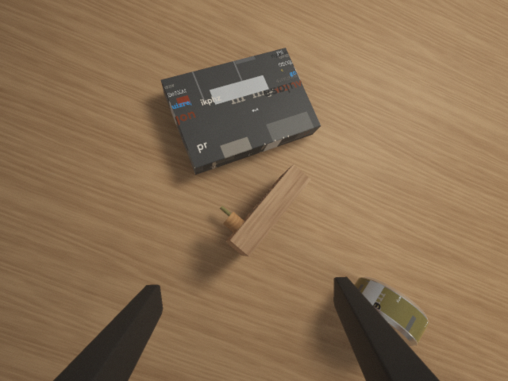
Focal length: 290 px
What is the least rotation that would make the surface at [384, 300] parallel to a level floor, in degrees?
39
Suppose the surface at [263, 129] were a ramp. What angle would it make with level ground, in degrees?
0
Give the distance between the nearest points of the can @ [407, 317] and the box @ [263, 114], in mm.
197
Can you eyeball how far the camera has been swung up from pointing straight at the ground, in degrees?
15
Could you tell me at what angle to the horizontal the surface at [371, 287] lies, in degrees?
66
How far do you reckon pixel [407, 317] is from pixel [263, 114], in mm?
285
